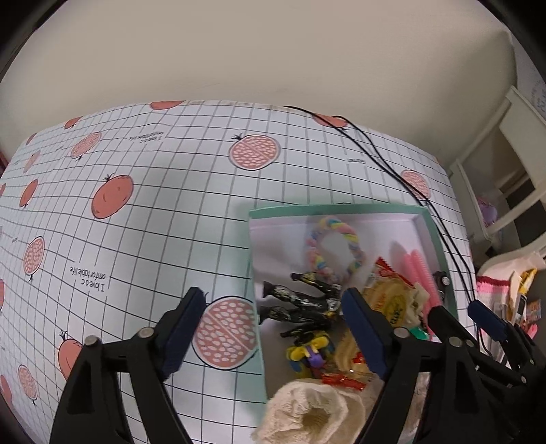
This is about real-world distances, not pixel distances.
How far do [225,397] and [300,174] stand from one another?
10.00 inches

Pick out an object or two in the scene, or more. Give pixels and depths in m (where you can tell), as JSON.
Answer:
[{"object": "pastel rope ring", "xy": [336, 251]}, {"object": "yellow snack packet", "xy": [392, 303], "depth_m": 0.128}, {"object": "shallow green-rimmed box", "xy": [341, 208], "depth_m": 0.205}]

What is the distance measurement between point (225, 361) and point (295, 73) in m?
0.419

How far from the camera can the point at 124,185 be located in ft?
0.708

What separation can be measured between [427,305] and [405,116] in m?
0.367

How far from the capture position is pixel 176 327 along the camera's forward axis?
69mm

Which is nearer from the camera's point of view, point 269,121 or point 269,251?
point 269,251

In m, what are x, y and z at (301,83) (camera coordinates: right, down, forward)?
(0.054, -0.271, 0.301)

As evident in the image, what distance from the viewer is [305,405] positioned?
0.370 feet

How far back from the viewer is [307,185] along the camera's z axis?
0.242 meters

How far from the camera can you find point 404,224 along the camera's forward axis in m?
0.235

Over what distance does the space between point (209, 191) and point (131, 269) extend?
0.394ft

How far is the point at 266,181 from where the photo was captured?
238 mm

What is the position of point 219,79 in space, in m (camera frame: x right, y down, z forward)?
(-0.095, -0.287, 0.300)

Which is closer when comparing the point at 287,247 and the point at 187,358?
the point at 187,358

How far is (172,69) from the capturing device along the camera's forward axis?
0.269 m

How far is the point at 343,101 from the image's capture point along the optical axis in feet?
1.055

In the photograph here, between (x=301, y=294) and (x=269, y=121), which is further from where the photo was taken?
(x=269, y=121)
